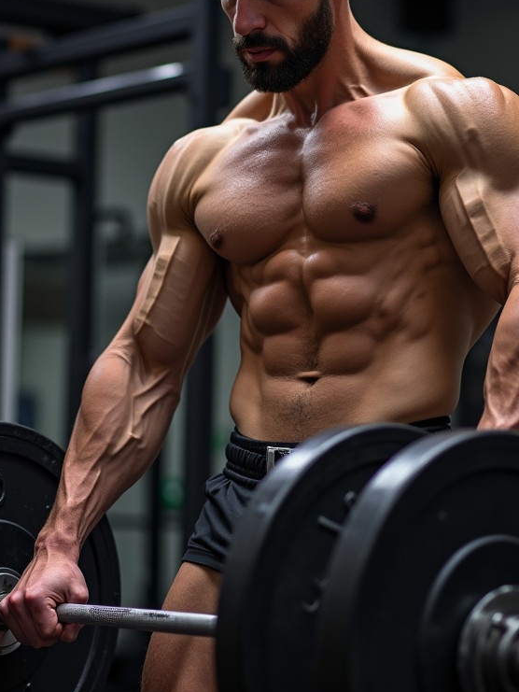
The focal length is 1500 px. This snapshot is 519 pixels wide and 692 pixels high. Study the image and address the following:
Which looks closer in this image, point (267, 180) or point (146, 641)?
point (267, 180)

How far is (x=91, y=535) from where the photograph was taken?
233 cm

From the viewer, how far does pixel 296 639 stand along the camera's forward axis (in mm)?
1605

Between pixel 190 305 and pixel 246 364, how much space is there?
0.14 metres

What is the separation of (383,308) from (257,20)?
0.43 meters

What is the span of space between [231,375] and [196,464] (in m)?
3.28

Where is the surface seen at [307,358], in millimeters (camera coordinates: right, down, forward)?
(69, 17, 2154)

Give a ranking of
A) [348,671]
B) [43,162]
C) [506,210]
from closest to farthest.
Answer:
[348,671] < [506,210] < [43,162]

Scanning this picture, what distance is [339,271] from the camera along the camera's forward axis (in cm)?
212

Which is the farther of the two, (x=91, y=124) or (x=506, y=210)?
(x=91, y=124)

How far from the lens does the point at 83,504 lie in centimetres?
226

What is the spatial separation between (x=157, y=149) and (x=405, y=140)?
4734mm

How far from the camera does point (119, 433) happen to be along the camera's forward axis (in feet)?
7.62

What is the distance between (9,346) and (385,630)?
4.34m

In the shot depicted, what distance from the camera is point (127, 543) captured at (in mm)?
6605

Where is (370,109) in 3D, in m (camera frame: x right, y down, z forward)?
(0.16, -0.34, 2.14)

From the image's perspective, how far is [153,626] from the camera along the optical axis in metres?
1.84

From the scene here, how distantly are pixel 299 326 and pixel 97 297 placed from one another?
436 cm

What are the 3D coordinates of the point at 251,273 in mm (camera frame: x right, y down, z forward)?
(-12, -109, 2257)

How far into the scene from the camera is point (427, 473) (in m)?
1.48

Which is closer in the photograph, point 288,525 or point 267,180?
point 288,525

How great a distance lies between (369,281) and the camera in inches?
82.3

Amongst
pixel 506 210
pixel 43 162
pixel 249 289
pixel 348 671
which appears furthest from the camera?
pixel 43 162
